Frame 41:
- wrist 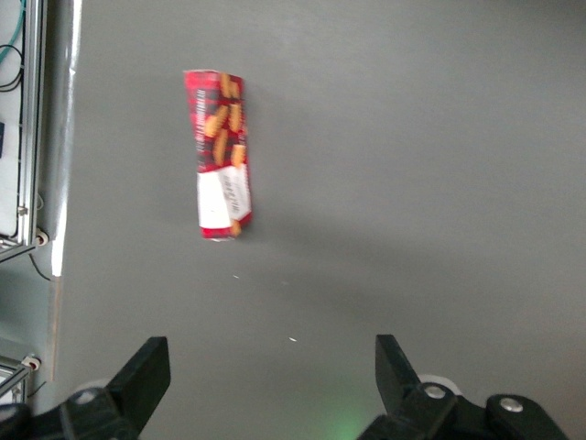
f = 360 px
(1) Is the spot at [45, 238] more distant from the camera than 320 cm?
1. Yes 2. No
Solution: 2
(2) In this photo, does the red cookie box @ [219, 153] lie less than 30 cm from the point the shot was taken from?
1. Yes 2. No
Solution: 2
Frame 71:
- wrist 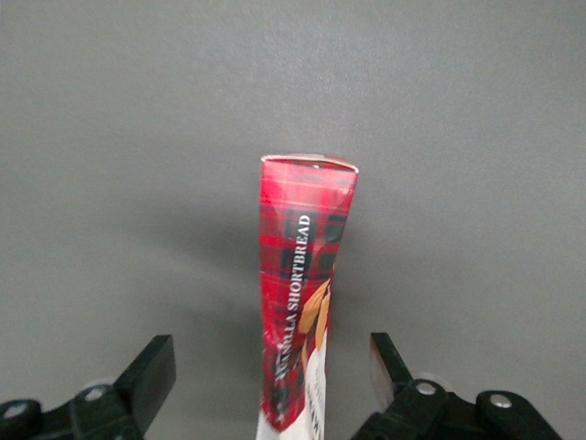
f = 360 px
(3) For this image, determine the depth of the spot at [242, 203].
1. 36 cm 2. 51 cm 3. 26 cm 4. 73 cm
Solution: 3
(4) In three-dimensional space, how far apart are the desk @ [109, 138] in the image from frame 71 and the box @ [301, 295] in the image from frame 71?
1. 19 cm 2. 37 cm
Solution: 1
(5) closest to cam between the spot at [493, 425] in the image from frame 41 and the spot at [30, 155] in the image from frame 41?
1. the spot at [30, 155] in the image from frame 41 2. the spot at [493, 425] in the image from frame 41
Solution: 2
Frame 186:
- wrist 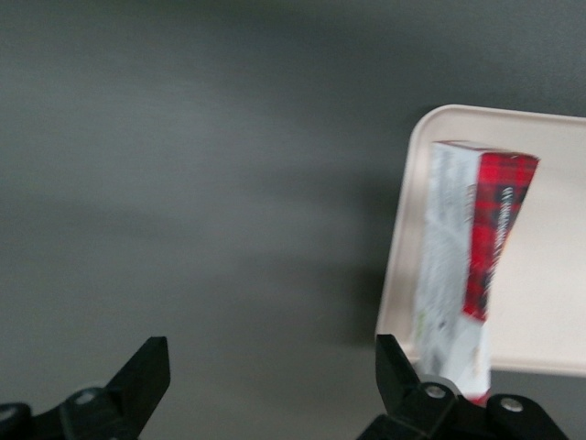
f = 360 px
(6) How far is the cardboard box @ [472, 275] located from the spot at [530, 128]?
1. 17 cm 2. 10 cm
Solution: 1
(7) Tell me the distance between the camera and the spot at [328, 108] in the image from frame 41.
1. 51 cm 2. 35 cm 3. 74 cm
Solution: 1
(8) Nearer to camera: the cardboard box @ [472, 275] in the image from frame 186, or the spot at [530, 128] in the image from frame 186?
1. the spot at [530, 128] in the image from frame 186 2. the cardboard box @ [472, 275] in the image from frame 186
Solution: 2
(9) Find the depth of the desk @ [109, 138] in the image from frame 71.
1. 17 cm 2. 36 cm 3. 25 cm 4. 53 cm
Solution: 3
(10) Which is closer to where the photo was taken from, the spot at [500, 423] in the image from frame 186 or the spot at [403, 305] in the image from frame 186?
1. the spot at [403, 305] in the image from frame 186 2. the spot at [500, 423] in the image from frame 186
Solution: 2
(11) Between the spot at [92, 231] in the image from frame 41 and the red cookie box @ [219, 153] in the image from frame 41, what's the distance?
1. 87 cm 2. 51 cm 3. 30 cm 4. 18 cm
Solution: 3
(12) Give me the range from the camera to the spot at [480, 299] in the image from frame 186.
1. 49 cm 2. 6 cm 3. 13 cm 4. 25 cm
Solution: 4
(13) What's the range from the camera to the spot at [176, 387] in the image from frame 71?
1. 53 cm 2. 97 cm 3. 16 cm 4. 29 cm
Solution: 4
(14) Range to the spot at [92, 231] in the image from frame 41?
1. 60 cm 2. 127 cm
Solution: 1
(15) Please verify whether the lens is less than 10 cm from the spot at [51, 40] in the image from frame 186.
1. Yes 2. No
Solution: 2
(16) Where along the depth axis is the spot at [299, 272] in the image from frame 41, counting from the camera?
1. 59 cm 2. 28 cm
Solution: 1
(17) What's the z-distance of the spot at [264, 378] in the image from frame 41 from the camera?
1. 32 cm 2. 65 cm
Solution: 2
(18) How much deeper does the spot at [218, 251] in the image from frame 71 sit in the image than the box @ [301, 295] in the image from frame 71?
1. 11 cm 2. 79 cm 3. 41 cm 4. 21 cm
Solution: 1
